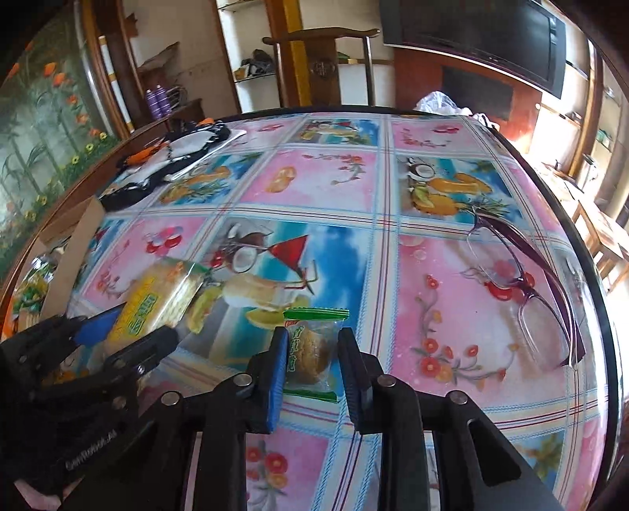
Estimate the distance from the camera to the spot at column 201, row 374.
0.125 metres

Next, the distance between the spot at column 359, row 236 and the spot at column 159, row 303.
0.150 metres

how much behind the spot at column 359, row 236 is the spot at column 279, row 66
0.530 metres

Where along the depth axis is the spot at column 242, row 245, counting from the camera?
0.186 metres

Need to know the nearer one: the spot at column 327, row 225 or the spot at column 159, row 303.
the spot at column 159, row 303

